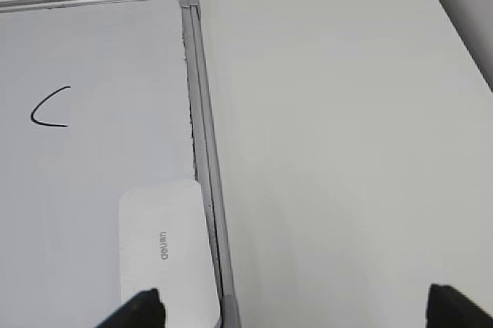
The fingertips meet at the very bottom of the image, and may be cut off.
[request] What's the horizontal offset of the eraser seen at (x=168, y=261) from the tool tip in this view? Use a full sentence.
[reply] To line the gripper up with the eraser seen at (x=168, y=261), it needs to move 0.087m left.
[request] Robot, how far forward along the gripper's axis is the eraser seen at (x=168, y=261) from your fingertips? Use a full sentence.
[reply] Projected onto the approach axis, the distance from the fingertips to the eraser seen at (x=168, y=261) comes to 0.215m.
